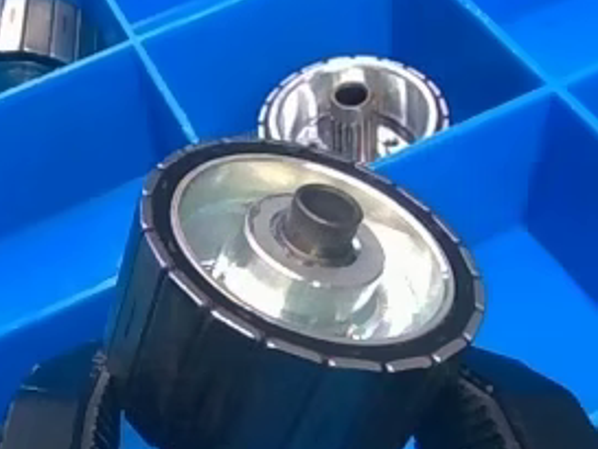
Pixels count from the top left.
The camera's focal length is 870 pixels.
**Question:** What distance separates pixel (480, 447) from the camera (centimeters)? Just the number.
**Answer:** 8.2

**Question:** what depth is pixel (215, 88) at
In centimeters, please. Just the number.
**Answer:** 17.4

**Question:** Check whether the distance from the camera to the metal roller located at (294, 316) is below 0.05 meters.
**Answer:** No.

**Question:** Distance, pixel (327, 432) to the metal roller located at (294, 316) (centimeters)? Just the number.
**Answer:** 1.2

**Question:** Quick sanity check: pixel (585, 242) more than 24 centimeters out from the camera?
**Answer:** No.

